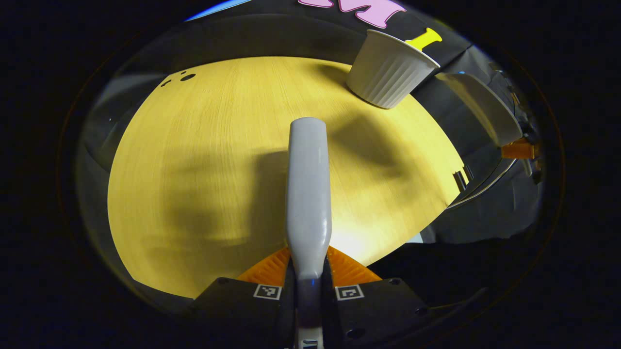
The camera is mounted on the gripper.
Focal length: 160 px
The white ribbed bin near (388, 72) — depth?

Depth: 24.7 centimetres.

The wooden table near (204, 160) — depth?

Depth: 18.9 centimetres.

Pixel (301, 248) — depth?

Depth: 9.7 centimetres.

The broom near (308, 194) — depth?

Depth: 11.1 centimetres.

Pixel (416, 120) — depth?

Depth: 41.5 centimetres.

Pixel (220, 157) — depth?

Depth: 19.7 centimetres.

